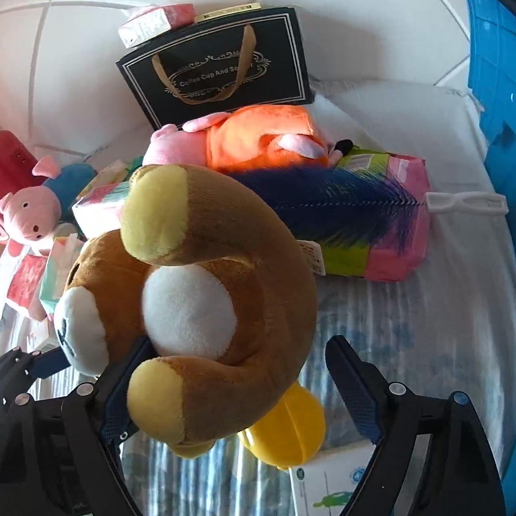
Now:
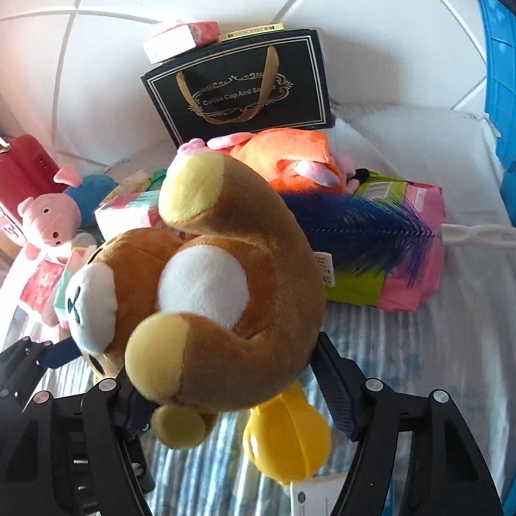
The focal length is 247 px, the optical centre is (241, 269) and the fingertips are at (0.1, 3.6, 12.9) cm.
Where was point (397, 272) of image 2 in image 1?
[382, 243]
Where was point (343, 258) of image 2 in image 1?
[328, 231]
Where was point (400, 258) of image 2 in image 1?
[386, 229]
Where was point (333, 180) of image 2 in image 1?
[318, 151]
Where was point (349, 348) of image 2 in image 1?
[337, 320]
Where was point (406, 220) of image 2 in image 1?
[390, 190]
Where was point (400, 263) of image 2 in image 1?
[386, 234]
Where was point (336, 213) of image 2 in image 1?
[319, 186]
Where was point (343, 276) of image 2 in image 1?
[330, 248]
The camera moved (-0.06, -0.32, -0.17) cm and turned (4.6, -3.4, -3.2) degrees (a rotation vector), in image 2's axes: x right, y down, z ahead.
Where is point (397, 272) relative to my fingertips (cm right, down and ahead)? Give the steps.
Same point in image 1: (382, 243)
Lens distortion: too large to triangulate
Estimated depth ≈ 14.6 cm
Right of the camera ≈ 10.8 cm
Down from the camera ≈ 0.2 cm
From the fingertips = (right, down, depth) − fingertips = (10.8, 0.2, 14.6) − (0.1, 3.6, 12.9) = (10.7, -3.4, 1.7) cm
Would closing now pinch that exact spot? no
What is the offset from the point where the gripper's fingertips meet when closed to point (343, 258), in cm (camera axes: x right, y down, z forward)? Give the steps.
Same point in image 1: (328, 231)
Lens distortion: small
With the camera's turn undone = (328, 231) rotated by (-4.6, 3.4, 3.2) degrees = (346, 256)
Disparity in x = 346 − 343 = 3 px, too small to triangulate
Estimated depth ≈ 16.1 cm
Right of the camera ≈ 7.1 cm
Down from the camera ≈ -0.8 cm
From the fingertips = (right, down, depth) − fingertips = (7.1, -0.8, 16.1) − (0.1, 3.6, 12.9) = (7.0, -4.4, 3.2) cm
Would closing now pinch that exact spot? no
